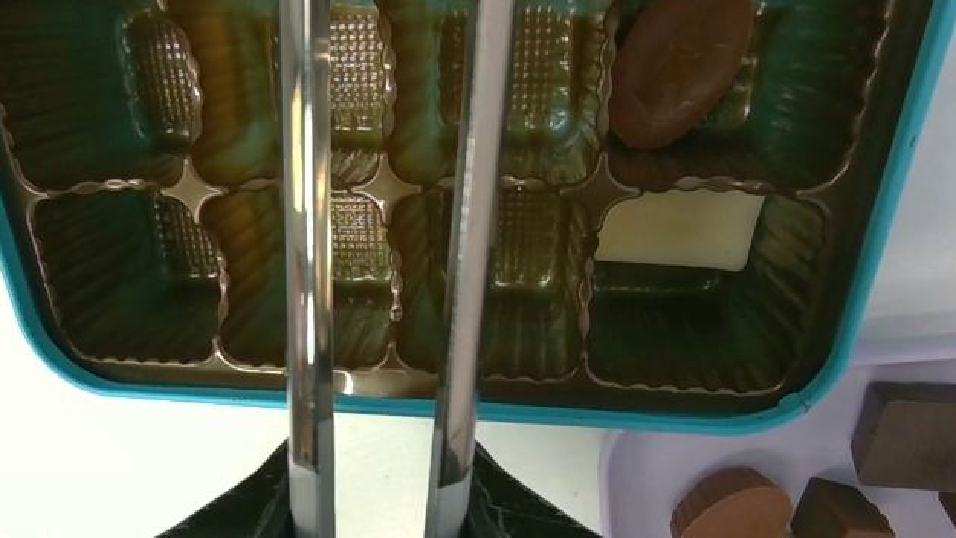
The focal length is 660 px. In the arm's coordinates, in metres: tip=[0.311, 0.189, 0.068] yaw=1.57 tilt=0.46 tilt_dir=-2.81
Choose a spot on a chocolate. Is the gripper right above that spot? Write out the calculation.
Chocolate: at (674, 71)
Spot straight below the gripper: (382, 420)
Gap right in the image: about 0.057 m
Gap up in the image: about 0.074 m
Image right, in the arm's axes = (cos(yaw), sin(yaw)) = (cos(1.57), sin(1.57)) = (0.001, 1.000)
Image up, in the arm's axes = (-sin(yaw), cos(yaw)) = (-1.000, 0.001)
Move = gap right * image right + gap up * image up = 0.057 * (0.001, 1.000) + 0.074 * (-1.000, 0.001) = (-0.074, 0.057) m
Goal = tip + move = (0.311, 0.189) + (-0.074, 0.057) = (0.237, 0.246) m
Length of the move = sqrt((-0.074)^2 + 0.057^2) = 0.093 m
Lined up (within 0.02 m)? 0.093 >= 0.02, so no
